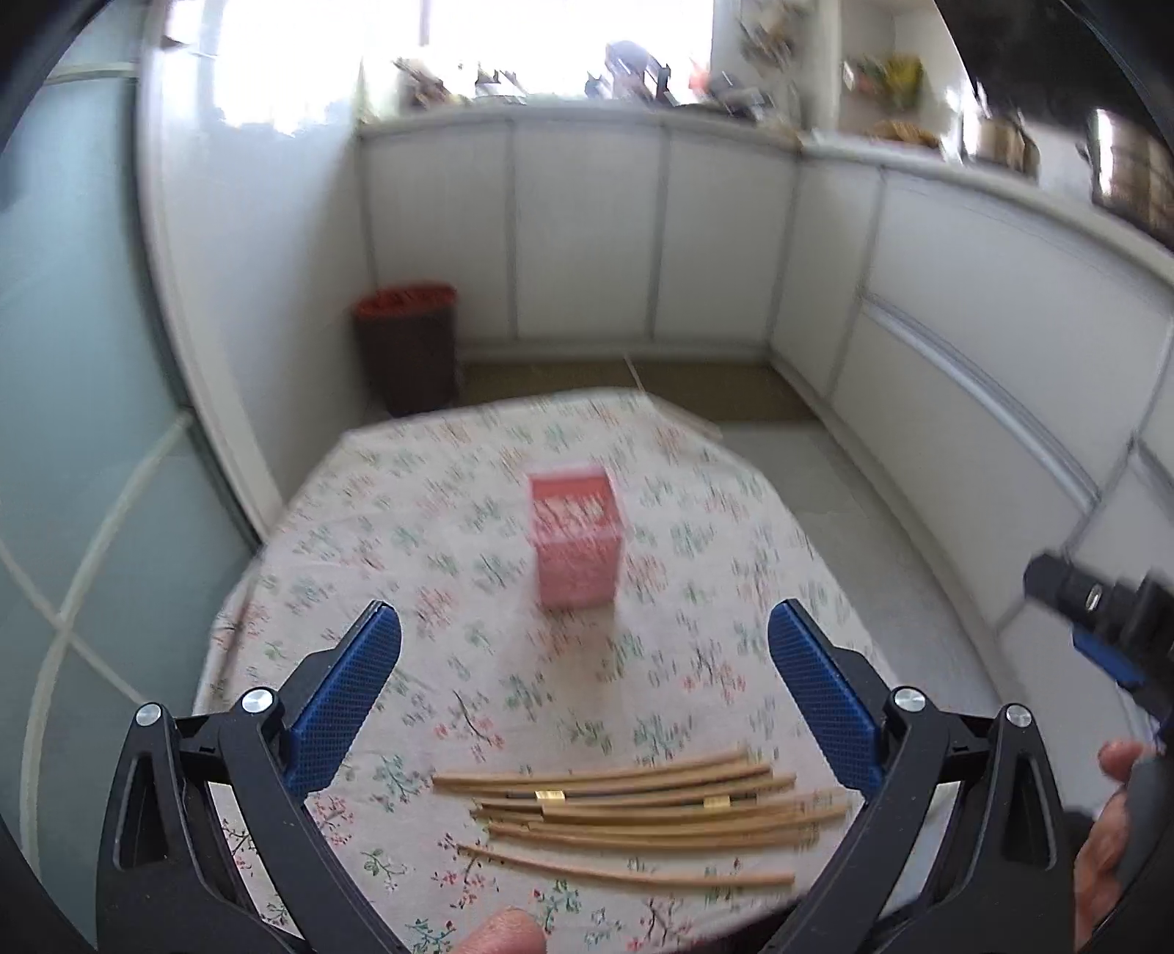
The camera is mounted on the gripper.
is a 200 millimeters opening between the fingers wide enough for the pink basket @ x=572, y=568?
Yes.
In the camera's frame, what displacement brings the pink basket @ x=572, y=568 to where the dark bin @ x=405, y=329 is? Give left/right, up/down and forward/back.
Left 398 millimeters, then up 411 millimeters, then forward 561 millimeters.
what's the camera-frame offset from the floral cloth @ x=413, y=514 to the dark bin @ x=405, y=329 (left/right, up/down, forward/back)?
Left 214 millimeters, then up 378 millimeters, then forward 440 millimeters.
